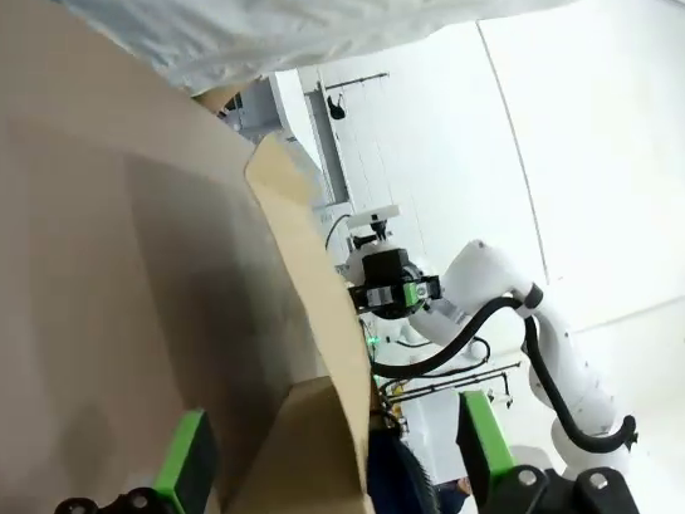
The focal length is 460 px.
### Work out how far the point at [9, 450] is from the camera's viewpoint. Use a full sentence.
From the viewpoint of this photo, the point at [9, 450] is 4.0 inches away.

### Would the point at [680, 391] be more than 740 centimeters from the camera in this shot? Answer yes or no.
No.

